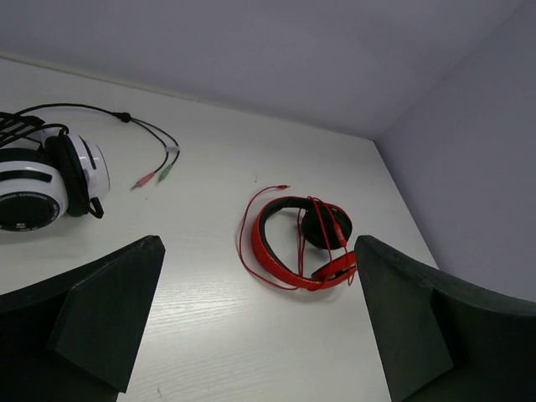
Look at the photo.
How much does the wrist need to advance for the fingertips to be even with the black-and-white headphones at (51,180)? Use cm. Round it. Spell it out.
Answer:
sixteen centimetres
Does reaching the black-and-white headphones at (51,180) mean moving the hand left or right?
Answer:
left
